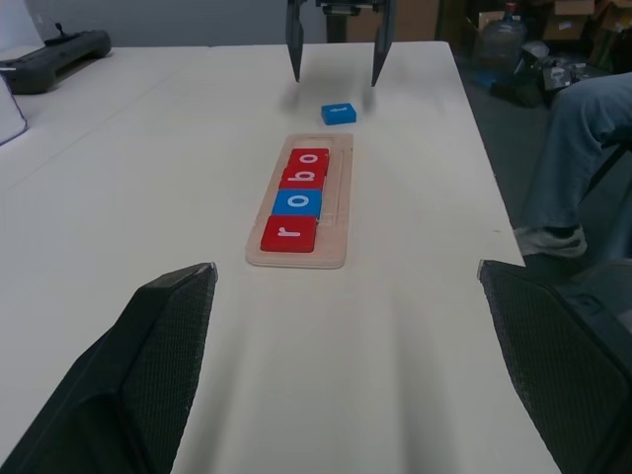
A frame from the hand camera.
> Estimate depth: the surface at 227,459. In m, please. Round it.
0.15
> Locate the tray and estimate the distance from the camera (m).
295,259, 0.24m
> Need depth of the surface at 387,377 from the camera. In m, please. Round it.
0.18
